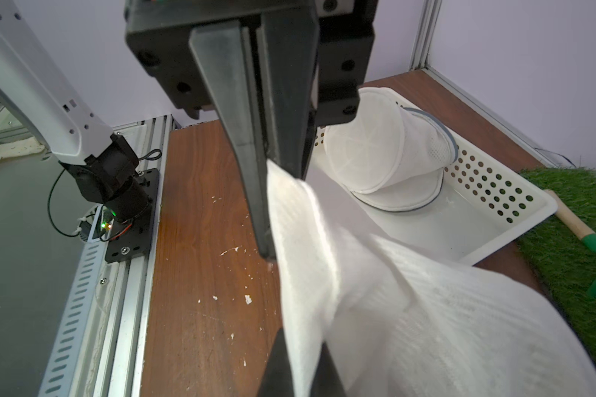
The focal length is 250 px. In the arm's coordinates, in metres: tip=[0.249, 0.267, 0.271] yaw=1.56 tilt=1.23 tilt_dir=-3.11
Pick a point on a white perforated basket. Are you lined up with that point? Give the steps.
White perforated basket: pixel (489, 204)
Going straight down, the gripper lands at: (290, 342)
Gap right in the picture ≈ 0.282 m
Gap up in the picture ≈ 0.234 m
Picture right, in the arm's axes = (cos(yaw), sin(yaw)) = (cos(1.56), sin(1.56)) = (0.011, 1.000)
Picture up, in the arm's axes = (-sin(yaw), cos(yaw)) = (-1.000, 0.011)
Move = gap right × picture right + gap up × picture up = 0.282 × (0.011, 1.000) + 0.234 × (-1.000, 0.011) = (-0.231, 0.285) m
Target = tip + move = (0.249, 0.267) + (-0.231, 0.285) = (0.018, 0.552) m
Distance to move = √((-0.231)² + 0.285²) = 0.367 m
Lined up (within 0.02 m)? 0.367 ≥ 0.02, so no
